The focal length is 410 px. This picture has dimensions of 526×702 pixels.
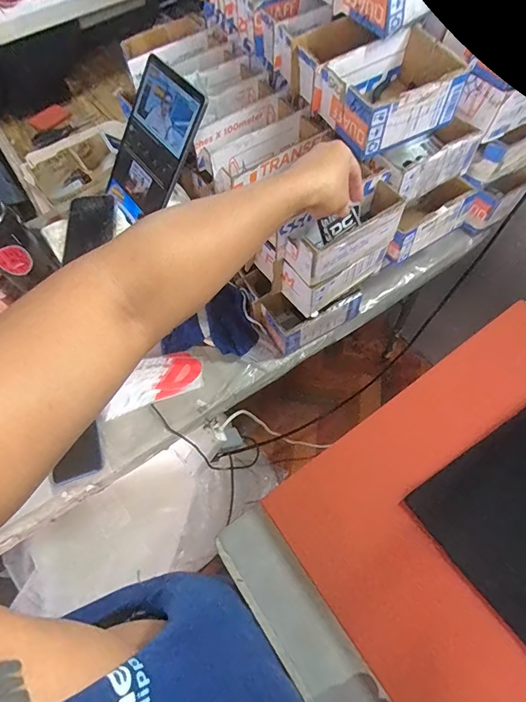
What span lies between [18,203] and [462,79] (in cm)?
149.8

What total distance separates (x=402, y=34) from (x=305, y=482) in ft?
2.06

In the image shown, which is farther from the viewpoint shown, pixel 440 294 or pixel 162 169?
pixel 440 294

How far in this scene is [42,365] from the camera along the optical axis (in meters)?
0.22

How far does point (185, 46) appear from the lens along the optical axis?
765 millimetres

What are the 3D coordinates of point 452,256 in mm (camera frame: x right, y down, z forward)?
(368, -183, 791)

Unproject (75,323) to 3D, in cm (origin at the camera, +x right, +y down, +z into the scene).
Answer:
(-11.1, -1.6, 24.1)

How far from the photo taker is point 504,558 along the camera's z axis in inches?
18.06

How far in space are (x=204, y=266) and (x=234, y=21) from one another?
2.156 ft

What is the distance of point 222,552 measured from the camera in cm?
46.9

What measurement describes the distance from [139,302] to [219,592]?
0.30 meters

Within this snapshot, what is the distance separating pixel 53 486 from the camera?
621 millimetres

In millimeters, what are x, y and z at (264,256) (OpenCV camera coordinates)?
(2, -151, 654)

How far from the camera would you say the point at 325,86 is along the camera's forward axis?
0.56 meters

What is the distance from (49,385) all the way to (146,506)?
2.807 feet

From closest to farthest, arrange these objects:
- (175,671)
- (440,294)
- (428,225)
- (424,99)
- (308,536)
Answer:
(175,671)
(308,536)
(424,99)
(428,225)
(440,294)

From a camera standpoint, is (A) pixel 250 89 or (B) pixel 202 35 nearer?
(A) pixel 250 89

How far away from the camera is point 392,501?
18.40 inches

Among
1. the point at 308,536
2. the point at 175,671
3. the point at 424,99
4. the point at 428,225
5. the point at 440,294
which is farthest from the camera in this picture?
the point at 440,294

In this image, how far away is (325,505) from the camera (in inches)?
18.71

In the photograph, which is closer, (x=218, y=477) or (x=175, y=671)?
(x=175, y=671)

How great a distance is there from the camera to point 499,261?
0.95 metres

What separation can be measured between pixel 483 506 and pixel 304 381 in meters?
1.06
